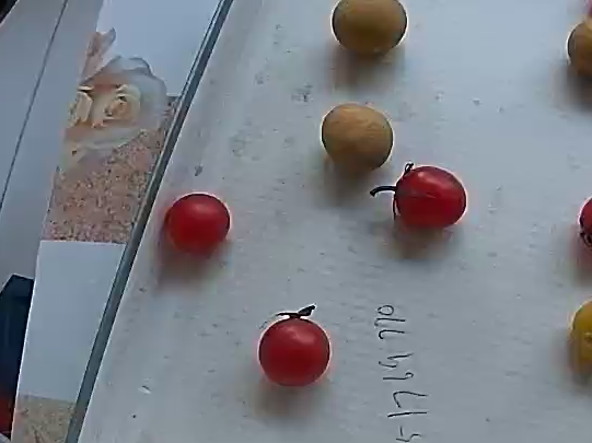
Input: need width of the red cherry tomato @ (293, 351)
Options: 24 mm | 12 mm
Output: 24 mm
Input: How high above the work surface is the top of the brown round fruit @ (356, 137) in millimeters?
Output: 26 mm
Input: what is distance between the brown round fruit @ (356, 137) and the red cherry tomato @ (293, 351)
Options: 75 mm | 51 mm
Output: 75 mm
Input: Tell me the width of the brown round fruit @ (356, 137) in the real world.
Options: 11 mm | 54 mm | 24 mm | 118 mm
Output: 24 mm
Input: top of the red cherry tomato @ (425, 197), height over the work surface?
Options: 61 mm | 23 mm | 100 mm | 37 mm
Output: 23 mm
